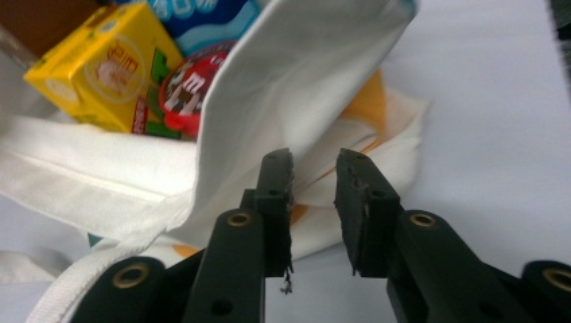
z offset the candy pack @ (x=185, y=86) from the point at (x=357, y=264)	3.1 inches.
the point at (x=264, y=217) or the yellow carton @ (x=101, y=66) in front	The point at (x=264, y=217).
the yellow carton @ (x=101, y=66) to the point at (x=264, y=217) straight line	4.9 inches.
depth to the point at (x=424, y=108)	8.0 inches.
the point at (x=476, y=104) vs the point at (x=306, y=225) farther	The point at (x=476, y=104).
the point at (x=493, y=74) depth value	8.2 inches.
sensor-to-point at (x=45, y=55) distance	6.1 inches.
